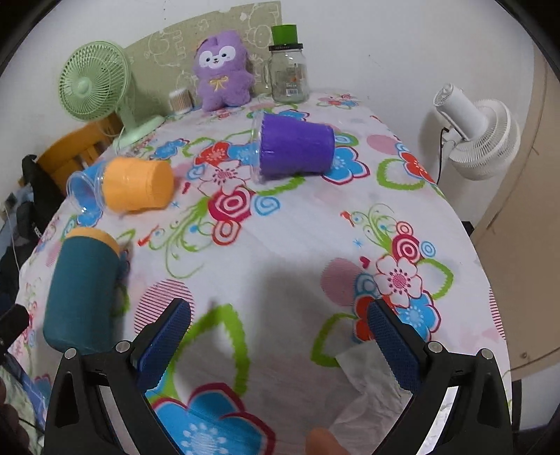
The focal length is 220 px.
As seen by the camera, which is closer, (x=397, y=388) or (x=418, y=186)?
(x=397, y=388)

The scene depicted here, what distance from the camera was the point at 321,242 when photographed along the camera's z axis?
0.168 metres

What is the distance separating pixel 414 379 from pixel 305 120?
37.4cm

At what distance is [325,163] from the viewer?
0.200m

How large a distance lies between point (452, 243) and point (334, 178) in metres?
0.138

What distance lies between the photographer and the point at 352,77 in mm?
448

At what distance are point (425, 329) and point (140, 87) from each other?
0.798 metres

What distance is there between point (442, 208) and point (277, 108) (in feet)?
1.187

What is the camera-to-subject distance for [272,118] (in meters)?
0.178

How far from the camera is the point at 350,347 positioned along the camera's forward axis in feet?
0.383

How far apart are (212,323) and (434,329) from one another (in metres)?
0.155

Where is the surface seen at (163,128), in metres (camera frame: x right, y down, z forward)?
(-0.280, -0.271, 0.425)

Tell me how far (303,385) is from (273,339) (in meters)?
0.036

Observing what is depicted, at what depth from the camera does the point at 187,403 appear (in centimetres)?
10.1

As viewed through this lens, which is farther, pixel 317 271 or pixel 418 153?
pixel 418 153

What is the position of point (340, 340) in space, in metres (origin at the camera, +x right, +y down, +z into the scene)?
(0.039, 0.063, 0.121)

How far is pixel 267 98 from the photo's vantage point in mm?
451

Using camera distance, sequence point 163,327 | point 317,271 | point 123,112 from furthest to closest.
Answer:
1. point 123,112
2. point 317,271
3. point 163,327

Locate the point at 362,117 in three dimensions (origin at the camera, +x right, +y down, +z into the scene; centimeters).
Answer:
(15.5, -22.3, 32.8)

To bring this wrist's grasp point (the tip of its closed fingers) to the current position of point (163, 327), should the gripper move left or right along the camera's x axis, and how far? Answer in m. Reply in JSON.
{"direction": "left", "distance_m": 0.051}

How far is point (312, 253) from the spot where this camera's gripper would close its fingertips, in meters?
0.049

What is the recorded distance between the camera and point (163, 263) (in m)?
0.173

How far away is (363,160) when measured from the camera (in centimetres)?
23.6

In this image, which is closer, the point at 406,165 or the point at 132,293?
the point at 132,293

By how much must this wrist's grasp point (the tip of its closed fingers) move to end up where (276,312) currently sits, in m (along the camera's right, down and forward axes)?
(-0.002, 0.012, 0.008)

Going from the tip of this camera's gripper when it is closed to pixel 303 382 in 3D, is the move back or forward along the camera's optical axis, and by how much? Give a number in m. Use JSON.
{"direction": "back", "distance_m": 0.022}

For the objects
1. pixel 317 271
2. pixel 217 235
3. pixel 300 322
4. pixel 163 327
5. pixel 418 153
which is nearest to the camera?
pixel 163 327
